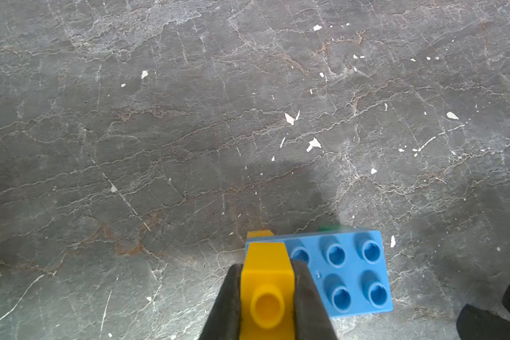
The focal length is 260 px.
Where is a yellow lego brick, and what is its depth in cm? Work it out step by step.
Location: (267, 281)
Edge pixels: (241, 310), (293, 310)
Span in the image = 293 − 241 = 52 px
Real span ≈ 1.4 cm
Depth = focal length × real span ÷ span in the image = 260 × 1.4 ÷ 52 = 7.0 cm
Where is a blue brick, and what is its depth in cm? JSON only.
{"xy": [345, 258], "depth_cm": 11.5}
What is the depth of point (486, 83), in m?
0.209
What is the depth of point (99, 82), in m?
0.187
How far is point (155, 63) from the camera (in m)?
0.193
